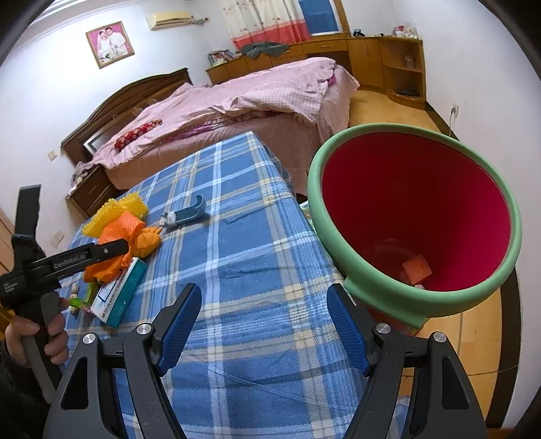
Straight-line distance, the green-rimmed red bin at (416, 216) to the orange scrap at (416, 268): 9.1 centimeters.
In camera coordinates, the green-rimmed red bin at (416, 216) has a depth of 29.4 centimeters.
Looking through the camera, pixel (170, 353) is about 6.4 centimeters away.
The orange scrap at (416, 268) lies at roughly 29.4 centimeters from the camera.
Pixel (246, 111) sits 75.3 centimeters from the camera.
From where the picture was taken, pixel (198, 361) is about 12.5 centimeters away.
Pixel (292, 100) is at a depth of 66.7 centimeters.
